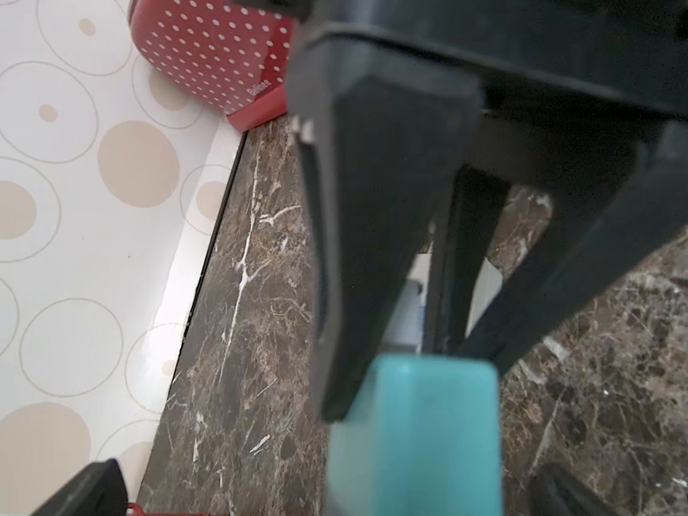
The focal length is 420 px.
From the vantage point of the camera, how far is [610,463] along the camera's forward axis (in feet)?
0.612

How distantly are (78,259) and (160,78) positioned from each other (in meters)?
0.251

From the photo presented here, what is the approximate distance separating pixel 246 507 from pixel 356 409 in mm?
294

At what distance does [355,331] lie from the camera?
79 millimetres

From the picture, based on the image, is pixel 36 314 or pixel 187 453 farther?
pixel 36 314

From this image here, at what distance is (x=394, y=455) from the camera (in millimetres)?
78

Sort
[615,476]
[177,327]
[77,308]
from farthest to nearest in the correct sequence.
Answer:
[177,327], [77,308], [615,476]

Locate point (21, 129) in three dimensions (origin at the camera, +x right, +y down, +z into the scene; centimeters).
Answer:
(-35.3, -13.1, 43.3)

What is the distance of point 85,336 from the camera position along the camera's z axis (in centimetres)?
48.1

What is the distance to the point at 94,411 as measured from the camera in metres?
0.480

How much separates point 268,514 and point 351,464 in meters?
0.265

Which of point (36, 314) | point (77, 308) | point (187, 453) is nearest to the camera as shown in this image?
point (187, 453)

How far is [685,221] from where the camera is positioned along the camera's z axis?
0.072 metres

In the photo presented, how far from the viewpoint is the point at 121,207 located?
516 millimetres

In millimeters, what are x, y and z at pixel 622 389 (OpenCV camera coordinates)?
(122, 54, 192)

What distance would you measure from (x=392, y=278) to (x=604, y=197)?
0.038 metres

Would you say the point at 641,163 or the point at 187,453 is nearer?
the point at 641,163

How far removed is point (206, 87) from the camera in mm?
505

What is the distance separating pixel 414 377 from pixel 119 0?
2.010 feet

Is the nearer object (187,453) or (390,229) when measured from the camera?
(390,229)

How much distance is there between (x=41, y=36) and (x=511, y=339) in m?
0.571

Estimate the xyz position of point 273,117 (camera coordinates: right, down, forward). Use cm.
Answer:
(-8.9, -16.4, 51.3)

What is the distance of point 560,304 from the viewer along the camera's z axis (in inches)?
3.28
